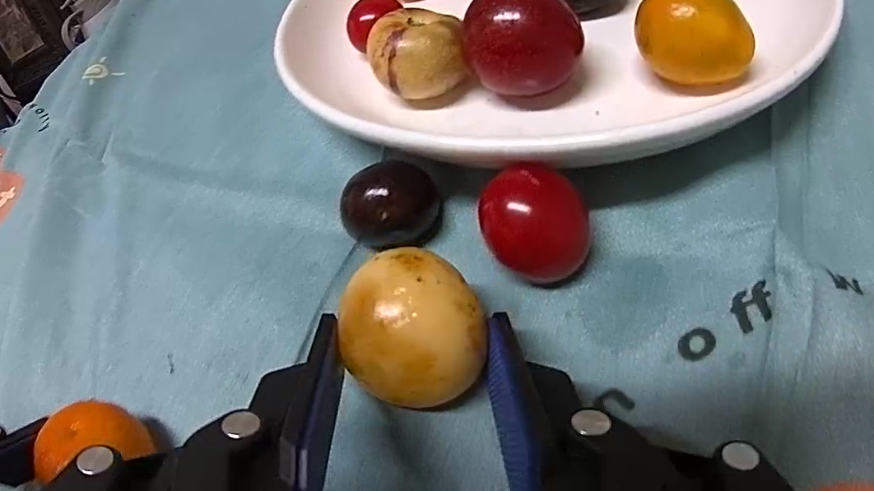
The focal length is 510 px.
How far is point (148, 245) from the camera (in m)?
0.206
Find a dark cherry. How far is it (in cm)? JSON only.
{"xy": [390, 203], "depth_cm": 14.9}
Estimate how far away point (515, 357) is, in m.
0.099
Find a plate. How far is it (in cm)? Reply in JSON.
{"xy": [614, 110], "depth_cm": 16.1}
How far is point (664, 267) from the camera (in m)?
0.125
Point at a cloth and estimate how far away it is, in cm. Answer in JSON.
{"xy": [847, 285], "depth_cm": 9.7}
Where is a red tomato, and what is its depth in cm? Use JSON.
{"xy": [532, 210], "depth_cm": 12.4}
